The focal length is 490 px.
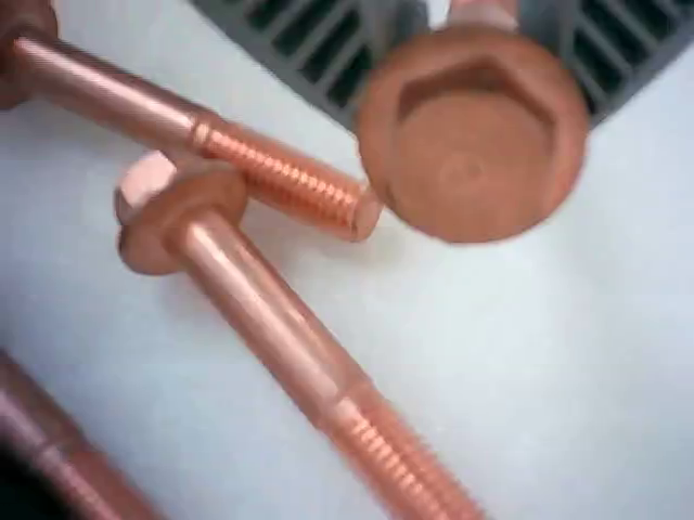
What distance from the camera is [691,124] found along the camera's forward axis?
134 mm

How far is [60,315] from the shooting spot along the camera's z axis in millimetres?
182

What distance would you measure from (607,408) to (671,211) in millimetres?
92

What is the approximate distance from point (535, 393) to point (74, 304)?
179 millimetres

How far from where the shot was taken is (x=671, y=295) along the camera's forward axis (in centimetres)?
16.7

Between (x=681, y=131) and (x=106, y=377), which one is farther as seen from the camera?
(x=106, y=377)

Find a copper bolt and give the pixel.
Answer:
[472,134]

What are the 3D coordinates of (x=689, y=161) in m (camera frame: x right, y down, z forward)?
(0.101, -0.026, 0.141)

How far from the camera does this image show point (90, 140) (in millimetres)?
143

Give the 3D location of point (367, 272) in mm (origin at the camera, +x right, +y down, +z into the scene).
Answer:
(11, 6, 167)

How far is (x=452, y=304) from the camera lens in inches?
6.85

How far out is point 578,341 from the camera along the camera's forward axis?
0.181 metres

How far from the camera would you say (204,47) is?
12.8cm

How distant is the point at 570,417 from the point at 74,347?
20.1 centimetres

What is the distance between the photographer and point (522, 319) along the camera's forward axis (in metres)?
0.176

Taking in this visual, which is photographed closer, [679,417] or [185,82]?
[185,82]

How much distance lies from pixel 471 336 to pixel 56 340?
15.6 centimetres
